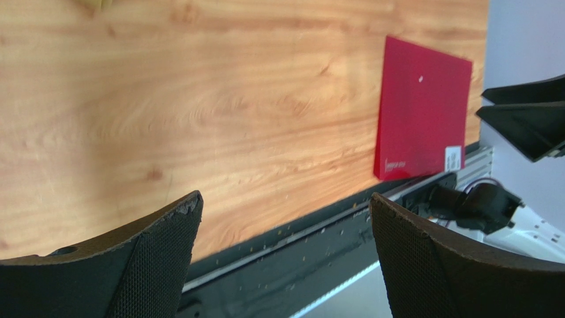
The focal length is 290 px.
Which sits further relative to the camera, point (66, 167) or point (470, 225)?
point (470, 225)

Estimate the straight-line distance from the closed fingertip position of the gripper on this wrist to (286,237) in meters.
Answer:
0.298

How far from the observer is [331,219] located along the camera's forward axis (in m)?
0.473

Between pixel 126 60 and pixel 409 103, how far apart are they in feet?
1.511

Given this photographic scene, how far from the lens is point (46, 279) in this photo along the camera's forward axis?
5.2 centimetres

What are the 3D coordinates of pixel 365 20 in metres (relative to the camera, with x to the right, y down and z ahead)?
(0.122, -0.217, 0.437)

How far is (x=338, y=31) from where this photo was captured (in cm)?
41.0

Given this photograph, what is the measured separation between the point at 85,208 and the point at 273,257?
0.786 ft

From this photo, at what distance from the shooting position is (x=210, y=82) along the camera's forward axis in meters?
0.320

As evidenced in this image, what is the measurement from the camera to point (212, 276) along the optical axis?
1.204 ft

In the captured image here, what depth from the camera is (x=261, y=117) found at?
36.4cm

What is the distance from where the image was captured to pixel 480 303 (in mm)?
64

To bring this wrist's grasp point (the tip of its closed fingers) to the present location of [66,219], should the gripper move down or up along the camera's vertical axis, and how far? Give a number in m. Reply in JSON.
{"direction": "down", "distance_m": 0.035}

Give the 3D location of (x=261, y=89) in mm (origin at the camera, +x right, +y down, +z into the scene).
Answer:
(-31, -90, 358)

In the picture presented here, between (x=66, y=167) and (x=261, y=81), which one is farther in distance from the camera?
(x=261, y=81)

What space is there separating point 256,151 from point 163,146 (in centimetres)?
11.2

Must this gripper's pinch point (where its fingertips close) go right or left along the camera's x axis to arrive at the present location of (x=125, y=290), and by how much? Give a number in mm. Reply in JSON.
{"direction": "left", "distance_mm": 44}

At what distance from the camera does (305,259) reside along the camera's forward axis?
443 millimetres

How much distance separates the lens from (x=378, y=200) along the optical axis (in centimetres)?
13.6

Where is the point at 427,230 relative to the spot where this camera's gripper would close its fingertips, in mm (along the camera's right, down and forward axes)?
(48, 4, -54)

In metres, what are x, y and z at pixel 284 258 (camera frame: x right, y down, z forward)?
(-0.004, 0.142, 0.420)

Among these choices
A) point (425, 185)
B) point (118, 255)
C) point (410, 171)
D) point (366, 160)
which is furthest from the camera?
point (425, 185)

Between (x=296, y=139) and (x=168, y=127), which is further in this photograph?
(x=296, y=139)

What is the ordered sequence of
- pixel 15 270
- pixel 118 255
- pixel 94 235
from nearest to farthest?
pixel 15 270 < pixel 118 255 < pixel 94 235

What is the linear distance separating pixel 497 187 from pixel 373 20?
1.215 ft

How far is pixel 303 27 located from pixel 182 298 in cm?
37.4

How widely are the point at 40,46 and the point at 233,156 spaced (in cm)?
20.2
